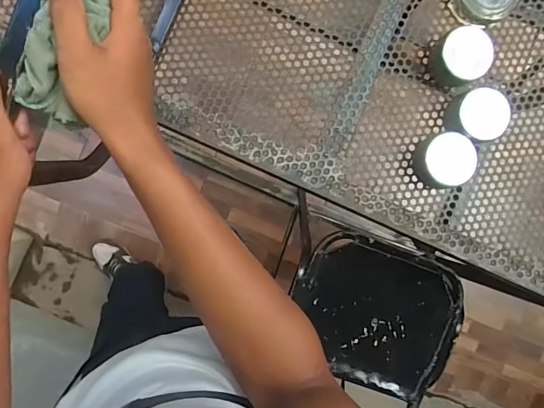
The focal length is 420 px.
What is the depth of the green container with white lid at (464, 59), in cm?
61.5
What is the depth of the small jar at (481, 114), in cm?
62.1
